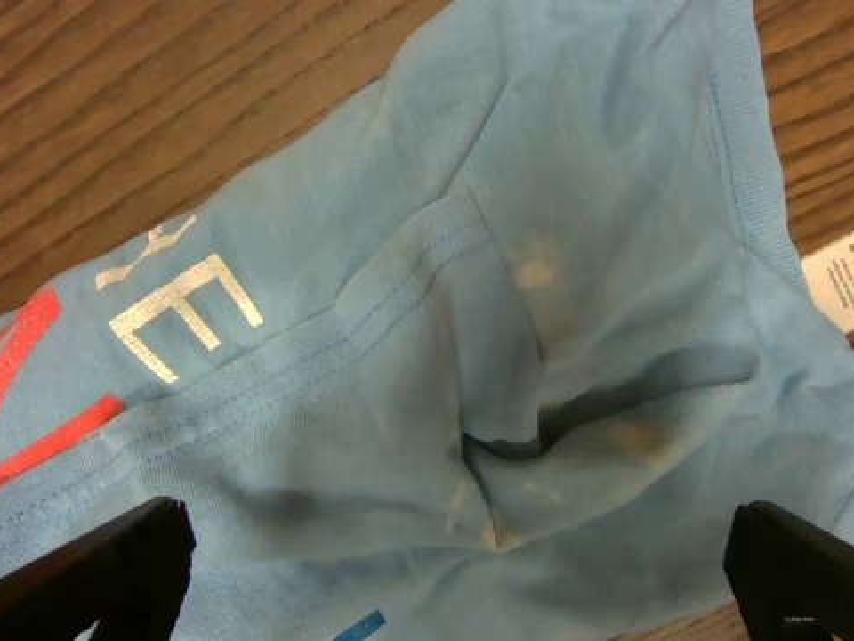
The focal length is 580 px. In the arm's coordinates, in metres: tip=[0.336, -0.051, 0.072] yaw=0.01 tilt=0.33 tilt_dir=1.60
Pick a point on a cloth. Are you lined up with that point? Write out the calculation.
Cloth: pixel (461, 362)
Where the gripper would land: (461, 425)
Error right in the image ≈ -0.001 m
Error up in the image ≈ 0.017 m
Image right, in the arm's axes = (cos(yaw), sin(yaw)) = (cos(0.01), sin(0.01)) = (1.000, 0.010)
Image up, in the arm's axes = (-sin(yaw), cos(yaw)) = (-0.010, 1.000)
Move = error right × image right + error up × image up = -0.001 × (1.000, 0.010) + 0.017 × (-0.010, 1.000) = (-0.001, 0.017) m
Goal = tip + move = (0.336, -0.051) + (-0.001, 0.017) = (0.335, -0.034) m
Length of the move = √((-0.001)² + 0.017²) = 0.017 m
Lined up (within 0.02 m)? 0.017 < 0.02, so yes
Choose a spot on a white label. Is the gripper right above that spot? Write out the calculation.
White label: pixel (845, 269)
Where the gripper would land: (461, 425)
Error right in the image ≈ 0.113 m
Error up in the image ≈ 0.042 m
Image right, in the arm's axes = (cos(yaw), sin(yaw)) = (cos(0.01), sin(0.01)) = (1.000, 0.010)
Image up, in the arm's axes = (-sin(yaw), cos(yaw)) = (-0.010, 1.000)
Move = error right × image right + error up × image up = 0.113 × (1.000, 0.010) + 0.042 × (-0.010, 1.000) = (0.113, 0.043) m
Goal = tip + move = (0.336, -0.051) + (0.113, 0.043) = (0.449, -0.008) m
Length of the move = √(0.113² + 0.043²) = 0.121 m
Lined up (within 0.02 m)? 0.121 ≥ 0.02, so no
